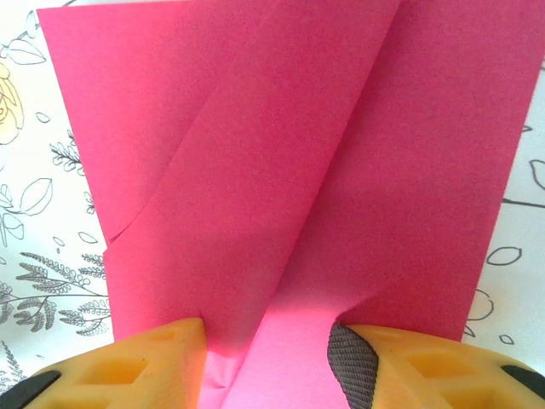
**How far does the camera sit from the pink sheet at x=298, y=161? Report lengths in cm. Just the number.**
7.0

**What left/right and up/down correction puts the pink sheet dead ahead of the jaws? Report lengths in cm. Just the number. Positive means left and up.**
(-0.4, 5.0)

